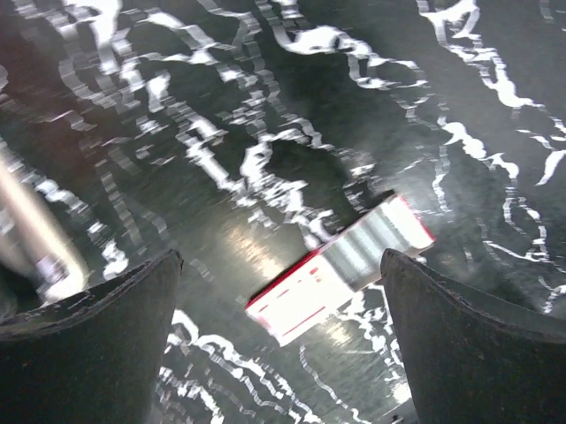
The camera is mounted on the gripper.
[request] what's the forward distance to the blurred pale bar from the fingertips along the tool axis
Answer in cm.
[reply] about 8.1 centimeters
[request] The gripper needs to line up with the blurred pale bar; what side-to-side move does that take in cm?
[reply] left: 19.5 centimeters
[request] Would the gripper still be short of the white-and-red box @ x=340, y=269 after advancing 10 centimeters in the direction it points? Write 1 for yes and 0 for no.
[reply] 0
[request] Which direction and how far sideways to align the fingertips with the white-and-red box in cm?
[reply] right: 3.8 centimeters
